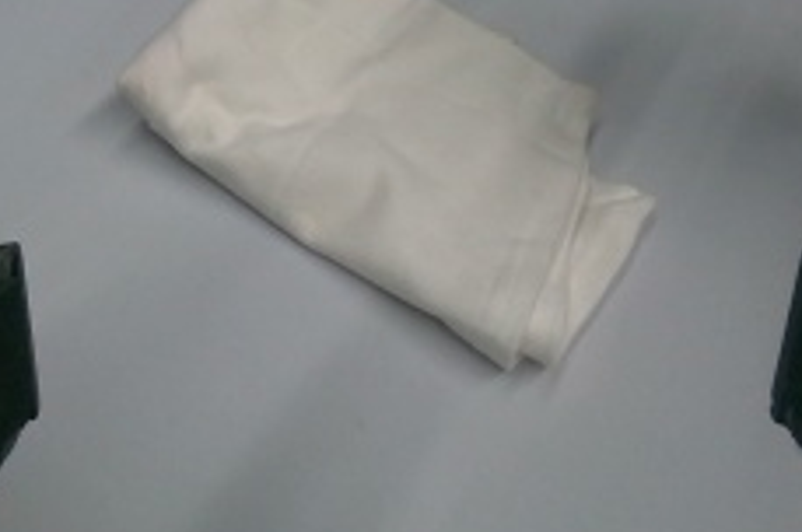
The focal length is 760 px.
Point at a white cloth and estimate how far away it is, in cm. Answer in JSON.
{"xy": [369, 117], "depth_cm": 33.0}
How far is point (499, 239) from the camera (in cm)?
29.9
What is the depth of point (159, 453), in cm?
24.3
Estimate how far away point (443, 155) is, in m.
0.320
